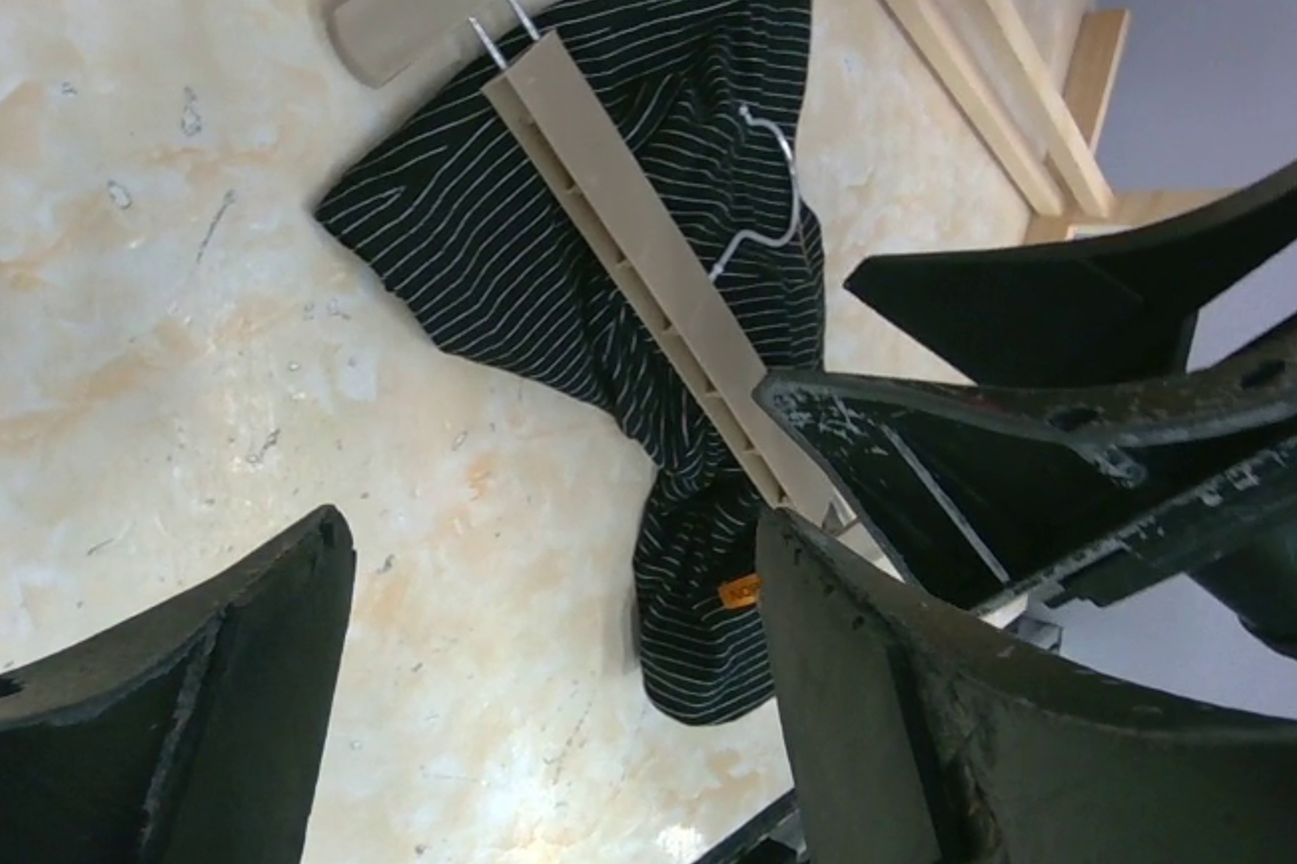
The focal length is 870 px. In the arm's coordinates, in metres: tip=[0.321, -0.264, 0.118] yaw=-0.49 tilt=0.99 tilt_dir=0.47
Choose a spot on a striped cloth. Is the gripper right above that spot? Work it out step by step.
Striped cloth: pixel (685, 34)
Spot straight below the gripper: (291, 454)
Gap right in the image ~ 0.135 m
Gap up in the image ~ 0.132 m
Image right, in the arm's axes = (cos(yaw), sin(yaw)) = (cos(-0.49), sin(-0.49)) = (0.882, -0.471)
Image up, in the arm's axes = (-sin(yaw), cos(yaw)) = (0.471, 0.882)
Move = gap right * image right + gap up * image up = 0.135 * (0.882, -0.471) + 0.132 * (0.471, 0.882) = (0.181, 0.053) m
New position = tip + move = (0.321, -0.264) + (0.181, 0.053) = (0.502, -0.211) m
Distance to move = sqrt(0.181**2 + 0.053**2) = 0.189 m
Lined up (within 0.02 m)? 0.189 >= 0.02, so no
